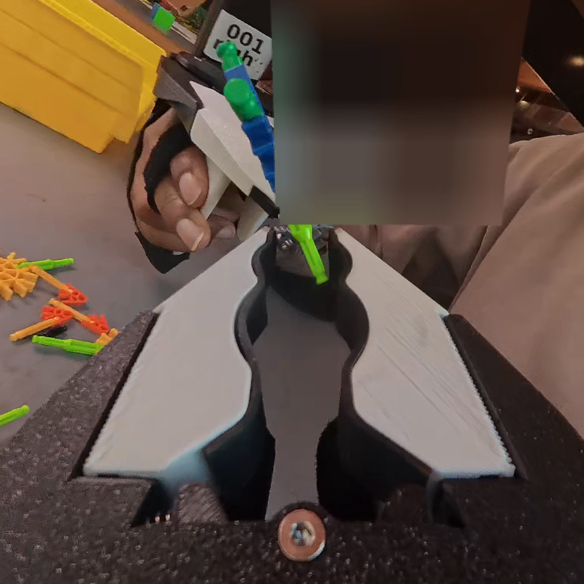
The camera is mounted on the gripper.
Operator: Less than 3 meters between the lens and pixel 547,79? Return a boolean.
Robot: false
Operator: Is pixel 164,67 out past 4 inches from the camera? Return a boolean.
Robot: true
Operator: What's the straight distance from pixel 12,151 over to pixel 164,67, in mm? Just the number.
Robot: 206
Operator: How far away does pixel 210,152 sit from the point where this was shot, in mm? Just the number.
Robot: 175
